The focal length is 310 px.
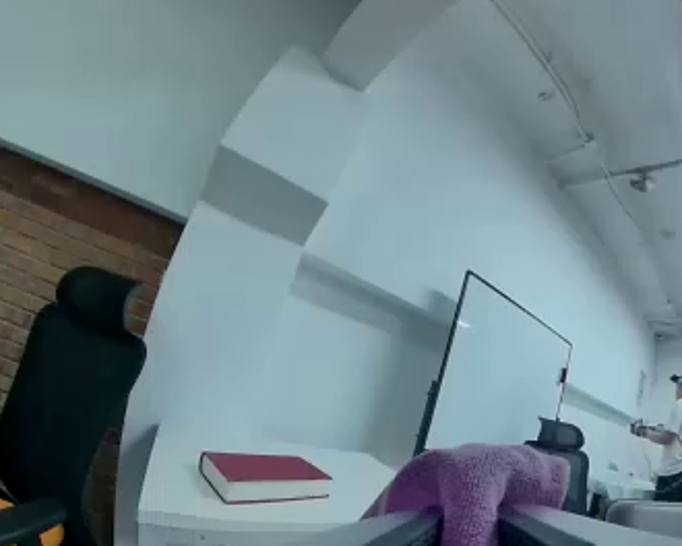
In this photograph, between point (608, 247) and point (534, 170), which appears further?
point (608, 247)

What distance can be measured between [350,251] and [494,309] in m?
0.789

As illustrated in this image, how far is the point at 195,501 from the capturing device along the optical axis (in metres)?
0.511

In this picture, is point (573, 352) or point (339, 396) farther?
point (573, 352)

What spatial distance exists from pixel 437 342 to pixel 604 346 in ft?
7.501

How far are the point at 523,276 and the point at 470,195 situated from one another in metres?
0.675

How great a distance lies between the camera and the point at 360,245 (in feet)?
4.557

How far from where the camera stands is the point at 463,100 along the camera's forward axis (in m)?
1.829

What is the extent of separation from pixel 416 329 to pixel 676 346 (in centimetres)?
507.3

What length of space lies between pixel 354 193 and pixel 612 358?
10.764ft

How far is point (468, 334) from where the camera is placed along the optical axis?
1.369m

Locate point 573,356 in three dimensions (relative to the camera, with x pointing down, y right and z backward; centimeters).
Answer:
(64.5, 193.0, -206.8)

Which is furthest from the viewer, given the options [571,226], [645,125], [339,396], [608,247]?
[608,247]

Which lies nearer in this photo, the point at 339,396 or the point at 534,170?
the point at 339,396

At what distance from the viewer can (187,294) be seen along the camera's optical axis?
3.515 feet

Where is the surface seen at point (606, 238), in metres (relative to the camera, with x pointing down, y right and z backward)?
(-0.526, 2.659, -2.523)

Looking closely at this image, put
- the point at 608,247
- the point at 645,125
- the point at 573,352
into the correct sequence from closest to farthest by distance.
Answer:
the point at 645,125
the point at 573,352
the point at 608,247

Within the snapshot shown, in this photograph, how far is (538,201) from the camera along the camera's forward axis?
206.4cm

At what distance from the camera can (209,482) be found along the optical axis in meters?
0.602

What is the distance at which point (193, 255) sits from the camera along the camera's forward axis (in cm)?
109.9

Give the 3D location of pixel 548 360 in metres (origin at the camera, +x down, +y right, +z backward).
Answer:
(0.529, 1.310, -1.640)

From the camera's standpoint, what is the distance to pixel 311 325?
1393 mm

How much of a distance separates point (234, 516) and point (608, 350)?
361.2 cm
